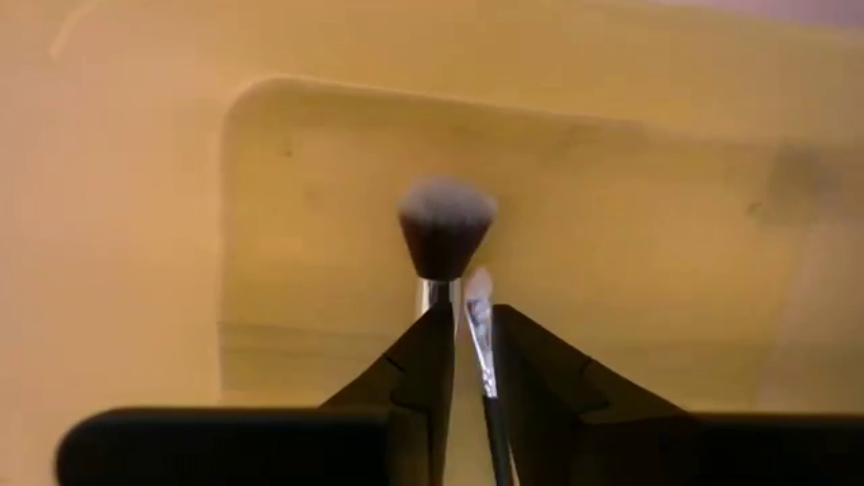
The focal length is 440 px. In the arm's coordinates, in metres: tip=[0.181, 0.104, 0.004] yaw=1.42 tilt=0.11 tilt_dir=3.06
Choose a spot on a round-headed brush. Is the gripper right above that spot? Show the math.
Round-headed brush: pixel (443, 231)
Going straight down, the gripper lands at: (470, 297)
Offset right in the picture ≈ -0.008 m
Offset up in the picture ≈ 0.019 m
Picture right, in the arm's axes = (cos(yaw), sin(yaw)) = (cos(1.42), sin(1.42)) = (0.150, 0.989)
Picture up, in the arm's axes = (-sin(yaw), cos(yaw)) = (-0.989, 0.150)
Move = offset right × picture right + offset up × picture up = -0.008 × (0.150, 0.989) + 0.019 × (-0.989, 0.150) = (-0.020, -0.005) m
Goal = tip + move = (0.181, 0.104) + (-0.020, -0.005) = (0.161, 0.099) m
Length of the move = √((-0.020)² + (-0.005)²) = 0.021 m
Lined up (within 0.02 m)? 0.021 ≥ 0.02, so no
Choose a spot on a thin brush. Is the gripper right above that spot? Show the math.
Thin brush: pixel (481, 324)
Going straight down, the gripper lands at: (470, 297)
Offset right in the picture ≈ 0.003 m
Offset up in the picture ≈ -0.009 m
Picture right, in the arm's axes = (cos(yaw), sin(yaw)) = (cos(1.42), sin(1.42)) = (0.150, 0.989)
Picture up, in the arm's axes = (-sin(yaw), cos(yaw)) = (-0.989, 0.150)
Move = offset right × picture right + offset up × picture up = 0.003 × (0.150, 0.989) + (-0.009) × (-0.989, 0.150) = (0.009, 0.002) m
Goal = tip + move = (0.181, 0.104) + (0.009, 0.002) = (0.190, 0.106) m
Length of the move = √(0.009² + 0.002²) = 0.009 m
Lined up (within 0.02 m)? 0.009 < 0.02, so yes
